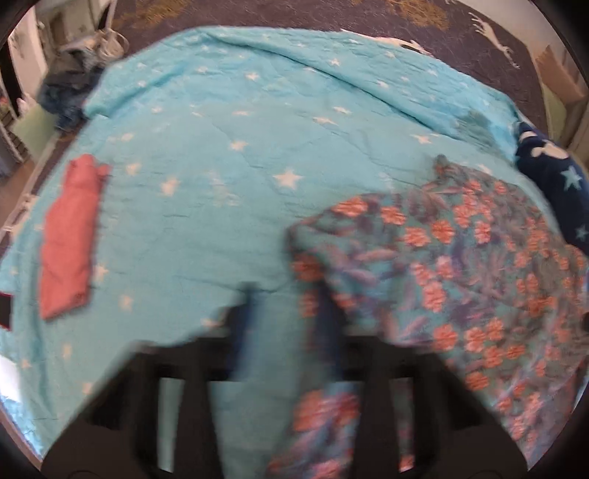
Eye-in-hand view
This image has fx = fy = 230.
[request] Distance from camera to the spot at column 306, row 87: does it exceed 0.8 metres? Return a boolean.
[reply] False
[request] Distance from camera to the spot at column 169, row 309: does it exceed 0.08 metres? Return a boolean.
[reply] True
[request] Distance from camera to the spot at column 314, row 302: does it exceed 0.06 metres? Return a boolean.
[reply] True
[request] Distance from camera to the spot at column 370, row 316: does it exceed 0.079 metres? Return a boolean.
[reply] True
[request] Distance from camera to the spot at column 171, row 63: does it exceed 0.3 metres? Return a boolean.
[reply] True
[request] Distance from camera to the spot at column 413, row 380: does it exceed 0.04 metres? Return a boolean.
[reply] True
